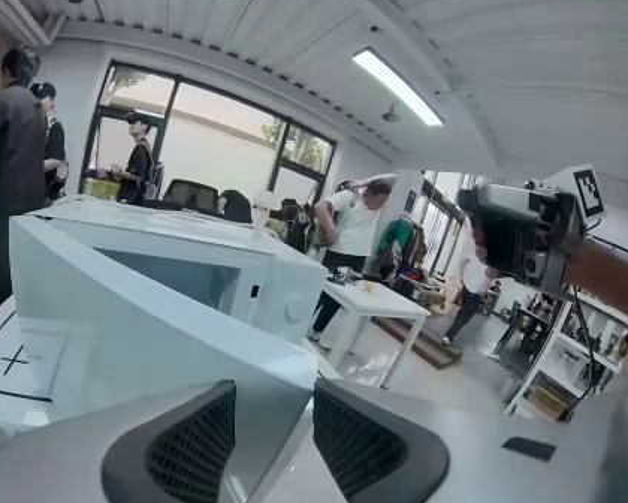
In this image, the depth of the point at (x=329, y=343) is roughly 7.8 ft.
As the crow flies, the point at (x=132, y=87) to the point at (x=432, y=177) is 20.7 ft.
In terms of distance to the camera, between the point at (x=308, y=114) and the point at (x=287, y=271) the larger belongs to the point at (x=308, y=114).
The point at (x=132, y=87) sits 6.7 ft from the camera.
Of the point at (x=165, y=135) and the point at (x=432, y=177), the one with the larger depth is the point at (x=432, y=177).
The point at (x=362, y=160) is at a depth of 13.3 ft.
